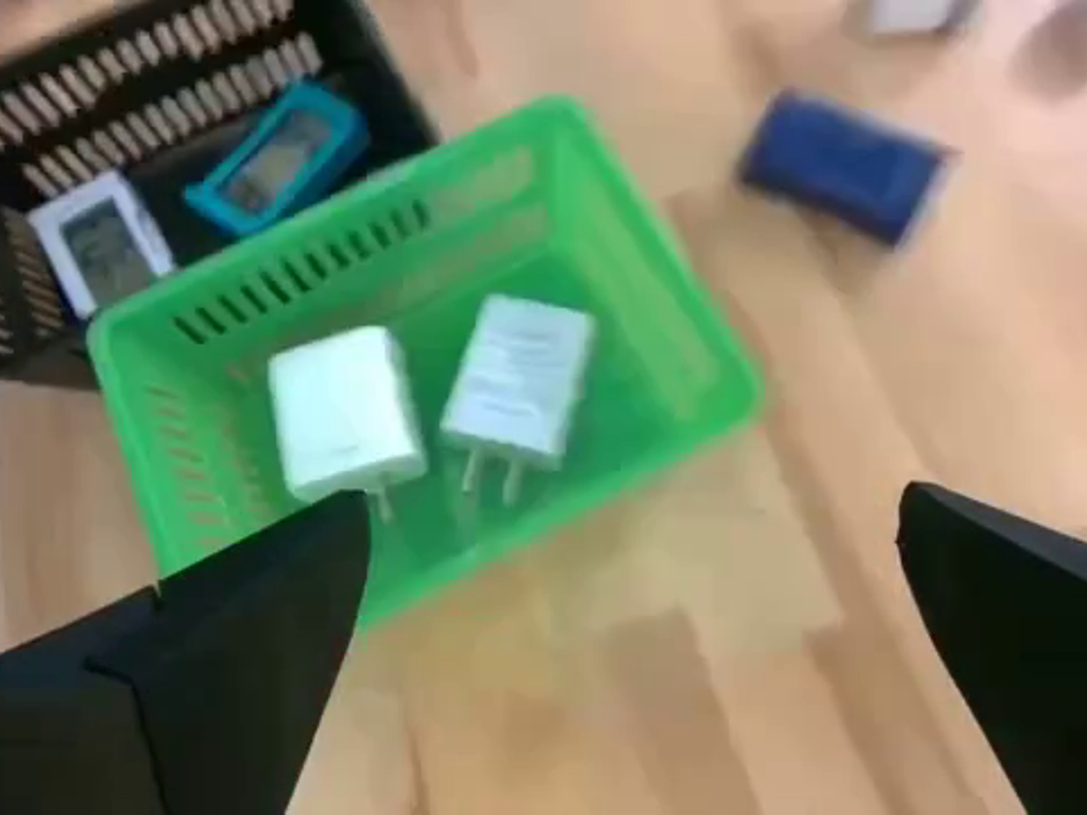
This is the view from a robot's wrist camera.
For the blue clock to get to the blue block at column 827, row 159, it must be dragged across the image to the right.
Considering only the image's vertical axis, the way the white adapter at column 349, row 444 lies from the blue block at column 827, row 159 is down.
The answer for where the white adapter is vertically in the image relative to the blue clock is down.
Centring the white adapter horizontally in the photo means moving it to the right.
